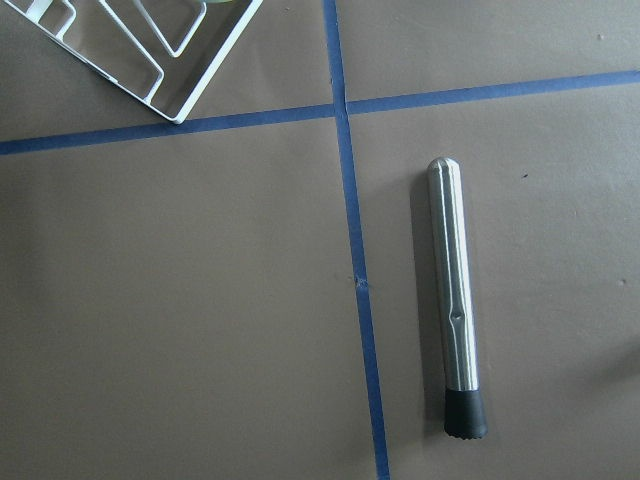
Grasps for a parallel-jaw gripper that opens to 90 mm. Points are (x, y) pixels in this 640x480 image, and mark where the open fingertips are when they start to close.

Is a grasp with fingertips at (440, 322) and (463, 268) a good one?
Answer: No

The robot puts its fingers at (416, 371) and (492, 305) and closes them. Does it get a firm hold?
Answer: Yes

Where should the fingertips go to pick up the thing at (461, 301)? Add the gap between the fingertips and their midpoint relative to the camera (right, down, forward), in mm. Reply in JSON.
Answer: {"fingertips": [[422, 298], [480, 293]], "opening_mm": 45, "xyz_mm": [101, 41, 357]}

